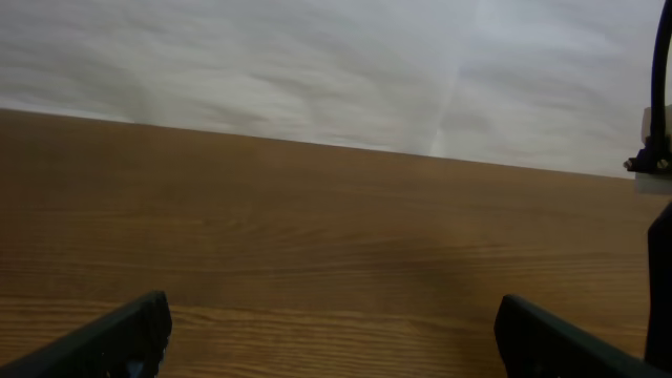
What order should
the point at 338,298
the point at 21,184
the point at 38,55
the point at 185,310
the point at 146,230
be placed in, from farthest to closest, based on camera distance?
the point at 38,55 > the point at 21,184 > the point at 146,230 > the point at 338,298 > the point at 185,310

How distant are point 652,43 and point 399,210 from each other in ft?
1.759

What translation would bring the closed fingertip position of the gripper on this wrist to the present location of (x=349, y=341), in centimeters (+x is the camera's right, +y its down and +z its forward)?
(1.7, 9.1, 18.8)

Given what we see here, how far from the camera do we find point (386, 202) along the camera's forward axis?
0.492 metres

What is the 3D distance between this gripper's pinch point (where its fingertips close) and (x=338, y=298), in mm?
236

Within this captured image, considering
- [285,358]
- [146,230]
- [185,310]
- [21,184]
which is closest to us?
[285,358]

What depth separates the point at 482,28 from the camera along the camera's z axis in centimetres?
55.0

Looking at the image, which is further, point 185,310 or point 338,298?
point 338,298

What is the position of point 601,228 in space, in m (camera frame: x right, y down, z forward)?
(0.417, 0.059, 0.515)

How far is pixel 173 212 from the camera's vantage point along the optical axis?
1.307 ft

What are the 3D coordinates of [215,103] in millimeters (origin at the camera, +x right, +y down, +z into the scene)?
(-196, -150, 591)

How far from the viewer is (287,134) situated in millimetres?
628

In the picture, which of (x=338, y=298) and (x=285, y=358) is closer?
(x=285, y=358)

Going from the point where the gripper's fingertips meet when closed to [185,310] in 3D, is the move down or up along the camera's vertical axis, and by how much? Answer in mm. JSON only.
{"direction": "down", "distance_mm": 66}

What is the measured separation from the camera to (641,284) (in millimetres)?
411

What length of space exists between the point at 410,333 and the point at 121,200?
355mm

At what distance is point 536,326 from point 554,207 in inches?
22.63

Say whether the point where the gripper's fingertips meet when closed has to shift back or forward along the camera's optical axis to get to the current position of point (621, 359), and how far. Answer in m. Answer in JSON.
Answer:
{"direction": "back", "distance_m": 0.035}

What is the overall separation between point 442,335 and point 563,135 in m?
0.550

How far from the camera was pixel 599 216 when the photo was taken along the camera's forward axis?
21.47 inches

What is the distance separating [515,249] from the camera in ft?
1.427

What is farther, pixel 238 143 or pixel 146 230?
pixel 238 143

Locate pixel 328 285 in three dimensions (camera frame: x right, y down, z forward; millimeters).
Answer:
(0, 94, 335)

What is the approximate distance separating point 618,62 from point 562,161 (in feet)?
0.632

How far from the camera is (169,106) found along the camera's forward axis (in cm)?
58.9

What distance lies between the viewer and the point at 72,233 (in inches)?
13.58

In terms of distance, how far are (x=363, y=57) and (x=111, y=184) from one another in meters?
0.418
